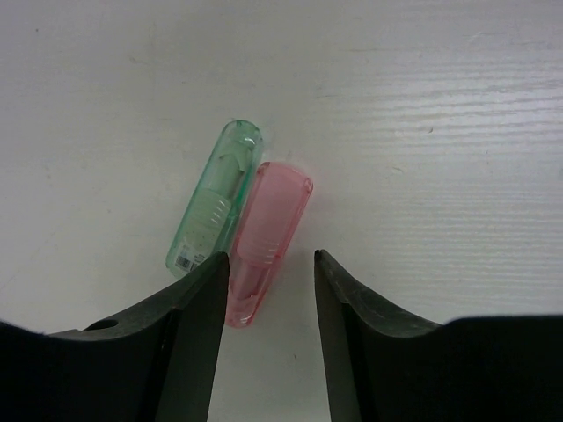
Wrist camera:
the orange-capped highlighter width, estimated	1 inch
